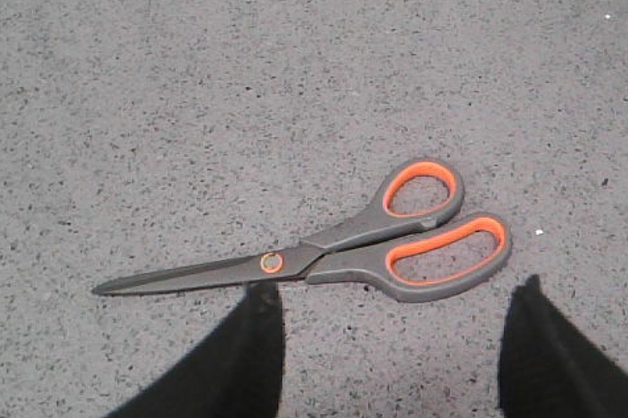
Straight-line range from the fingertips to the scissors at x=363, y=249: 20.6 centimetres.
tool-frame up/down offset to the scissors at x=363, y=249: 8.9 centimetres down.
